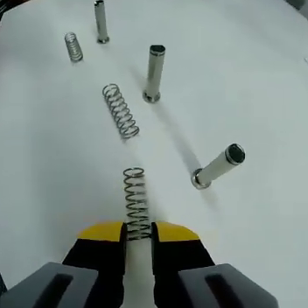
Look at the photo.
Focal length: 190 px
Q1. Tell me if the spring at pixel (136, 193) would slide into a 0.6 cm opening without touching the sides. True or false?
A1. False

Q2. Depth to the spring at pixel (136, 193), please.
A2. 13.4 cm

